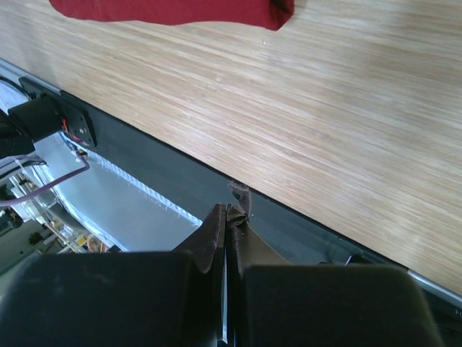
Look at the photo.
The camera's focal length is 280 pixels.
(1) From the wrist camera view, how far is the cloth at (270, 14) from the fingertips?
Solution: 12.2 centimeters
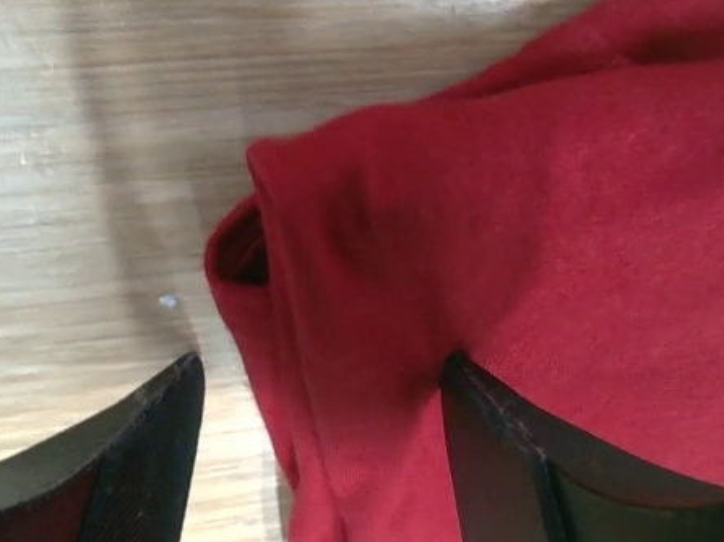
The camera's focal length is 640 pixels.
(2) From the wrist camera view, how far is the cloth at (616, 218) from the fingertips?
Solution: 7.1 centimeters
